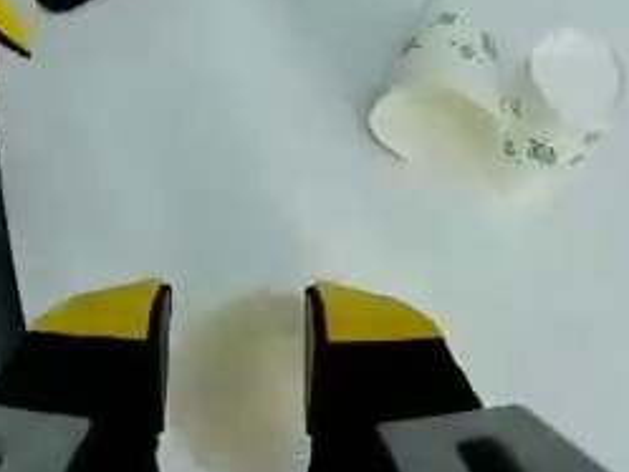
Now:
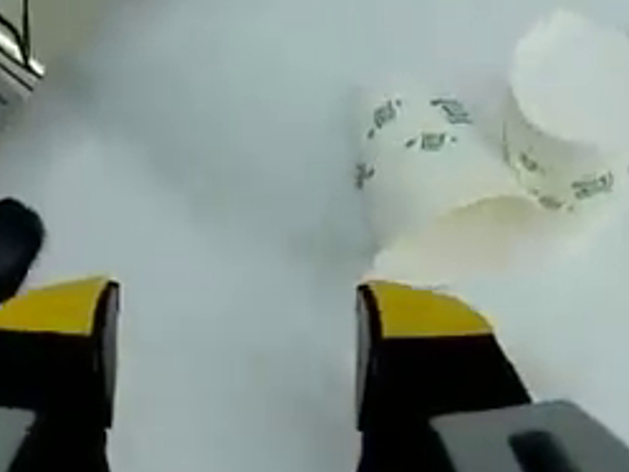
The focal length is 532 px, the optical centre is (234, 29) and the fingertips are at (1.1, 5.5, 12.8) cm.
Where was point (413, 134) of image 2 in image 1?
[458, 40]
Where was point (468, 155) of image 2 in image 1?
[483, 76]
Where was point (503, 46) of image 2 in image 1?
[542, 26]
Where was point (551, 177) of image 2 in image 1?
[522, 126]
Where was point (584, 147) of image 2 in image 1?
[553, 113]
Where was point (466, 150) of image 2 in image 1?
[483, 72]
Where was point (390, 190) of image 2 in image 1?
[422, 64]
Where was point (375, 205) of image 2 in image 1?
[405, 66]
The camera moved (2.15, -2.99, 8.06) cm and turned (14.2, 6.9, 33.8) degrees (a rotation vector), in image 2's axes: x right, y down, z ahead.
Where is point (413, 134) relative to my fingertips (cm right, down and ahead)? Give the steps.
In image 1: (458, 40)
Lens distortion: too large to triangulate
Depth by eye ~ 19.7 cm
Right of the camera ~ 7.0 cm
Down from the camera ~ 4.1 cm
Offset = (right, down, depth) - fingertips = (7.0, 4.1, 19.7) - (1.1, 5.5, 12.8) = (5.9, -1.4, 6.9) cm
Would closing now pinch that exact spot? no
